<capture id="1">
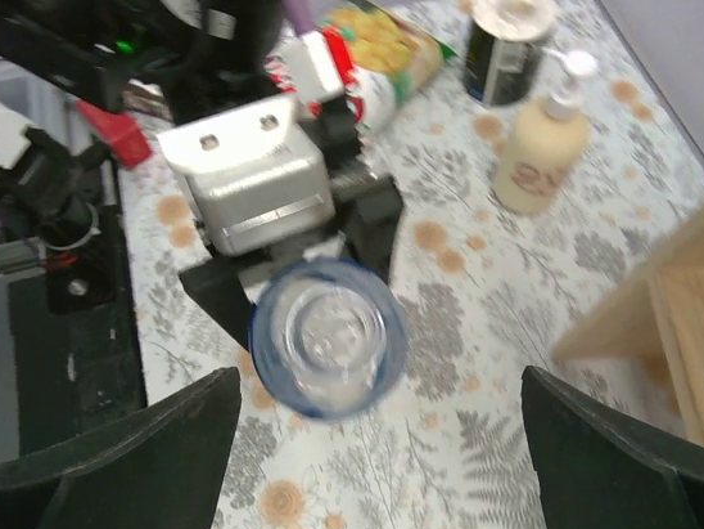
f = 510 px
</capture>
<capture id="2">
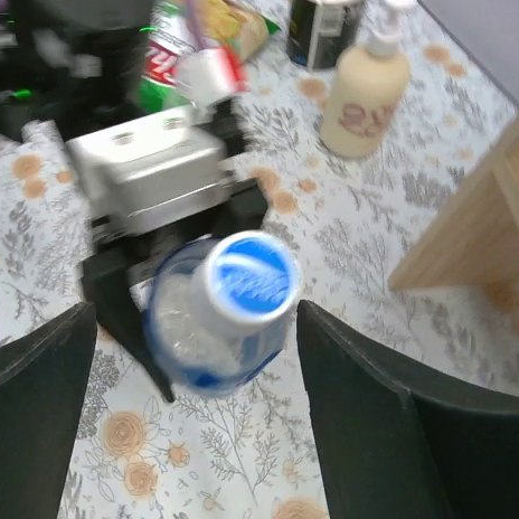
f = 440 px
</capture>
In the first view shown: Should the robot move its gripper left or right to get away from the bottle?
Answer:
left
